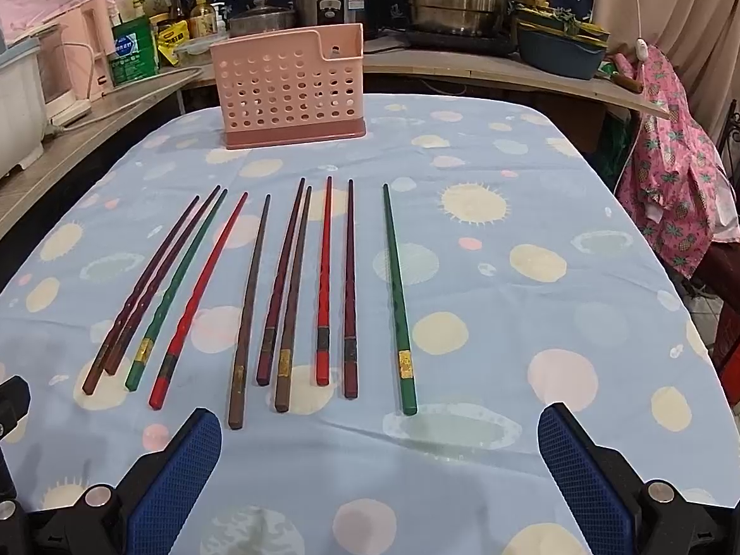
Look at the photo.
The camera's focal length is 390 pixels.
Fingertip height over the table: 72 mm
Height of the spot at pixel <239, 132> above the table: 19 mm
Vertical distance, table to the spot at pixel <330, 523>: 0 mm
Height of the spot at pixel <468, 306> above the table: 0 mm
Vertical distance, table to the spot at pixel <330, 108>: 39 mm
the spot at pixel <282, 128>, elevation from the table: 19 mm
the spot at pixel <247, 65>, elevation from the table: 109 mm
